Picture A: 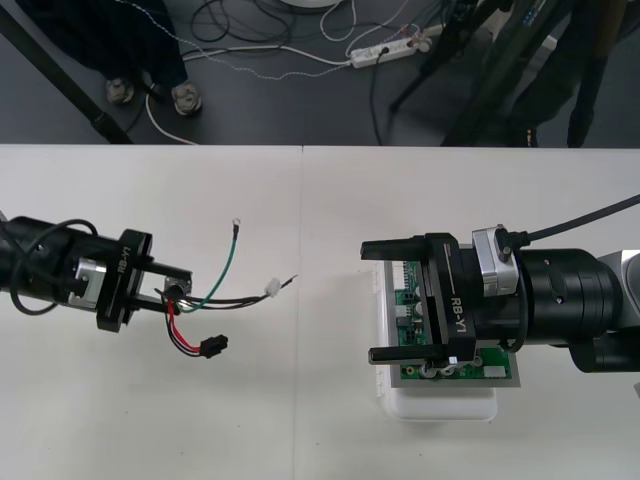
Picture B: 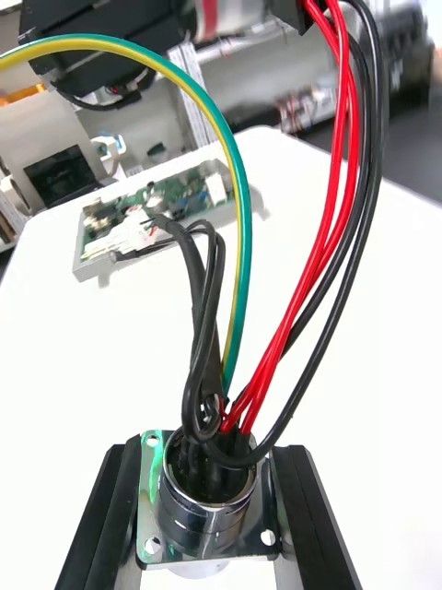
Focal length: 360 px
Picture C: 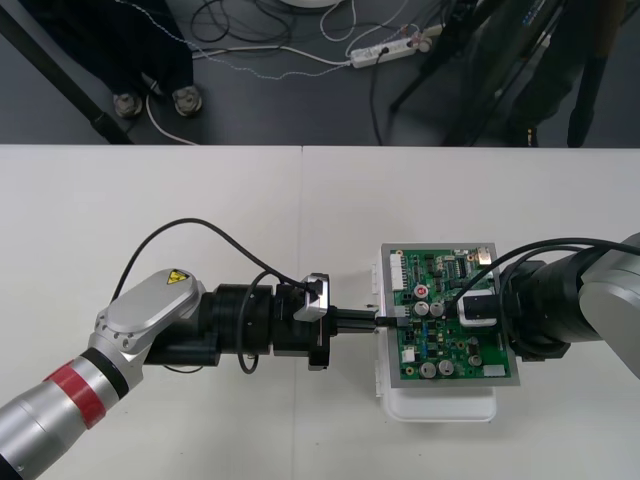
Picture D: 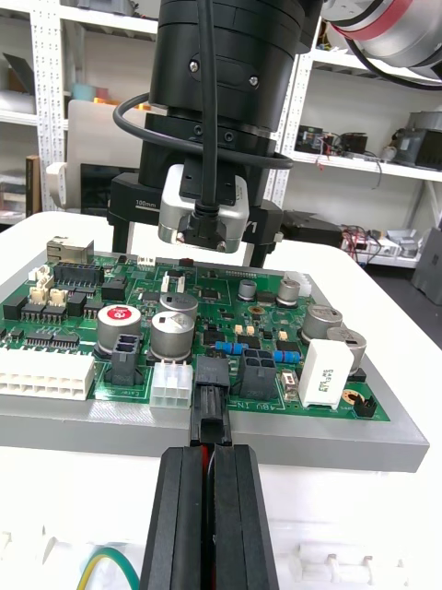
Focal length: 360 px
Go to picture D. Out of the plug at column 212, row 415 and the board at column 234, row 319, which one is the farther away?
board
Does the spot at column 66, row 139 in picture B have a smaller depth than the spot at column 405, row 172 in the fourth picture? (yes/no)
Yes
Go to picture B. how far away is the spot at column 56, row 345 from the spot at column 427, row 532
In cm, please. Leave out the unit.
38.0
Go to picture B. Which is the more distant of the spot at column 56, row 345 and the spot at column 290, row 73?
spot at column 290, row 73
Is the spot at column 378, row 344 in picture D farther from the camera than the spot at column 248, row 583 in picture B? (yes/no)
Yes
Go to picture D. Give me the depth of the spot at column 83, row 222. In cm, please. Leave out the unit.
79.3
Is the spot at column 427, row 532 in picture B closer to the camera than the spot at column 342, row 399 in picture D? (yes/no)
No
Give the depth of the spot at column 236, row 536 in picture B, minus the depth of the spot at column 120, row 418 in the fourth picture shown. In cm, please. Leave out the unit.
-2.5
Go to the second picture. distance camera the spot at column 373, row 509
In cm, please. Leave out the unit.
20.8
